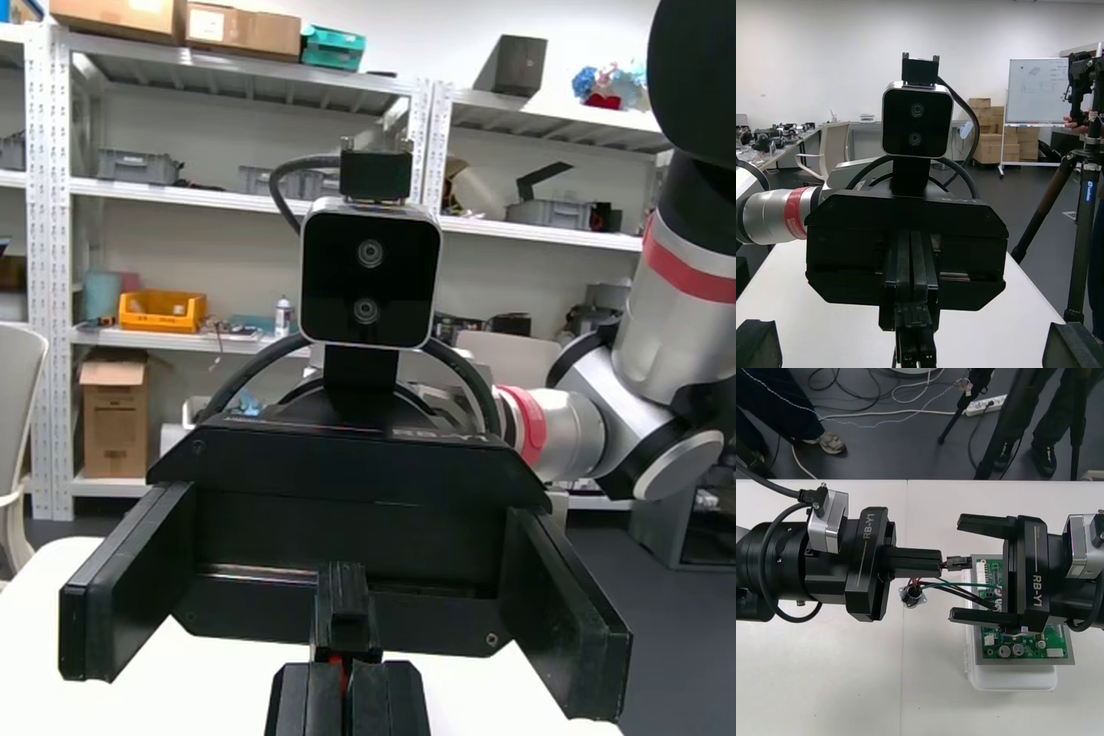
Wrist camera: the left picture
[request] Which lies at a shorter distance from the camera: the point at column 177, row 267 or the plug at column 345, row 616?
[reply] Of the plug at column 345, row 616 and the point at column 177, row 267, the one nearer the lens is the plug at column 345, row 616.
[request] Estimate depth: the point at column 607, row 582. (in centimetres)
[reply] The z-distance from the camera to the point at column 607, row 582 is 243.9 cm.
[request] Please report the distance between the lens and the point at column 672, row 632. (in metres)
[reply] Looking through the camera, the point at column 672, row 632 is about 2.095 m away.
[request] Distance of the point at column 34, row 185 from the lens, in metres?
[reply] The point at column 34, row 185 lies at roughly 2.413 m from the camera.
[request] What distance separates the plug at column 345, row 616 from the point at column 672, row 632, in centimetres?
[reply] Measured point to point, the plug at column 345, row 616 and the point at column 672, row 632 are 243.7 cm apart.
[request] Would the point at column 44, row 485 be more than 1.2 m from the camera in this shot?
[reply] Yes
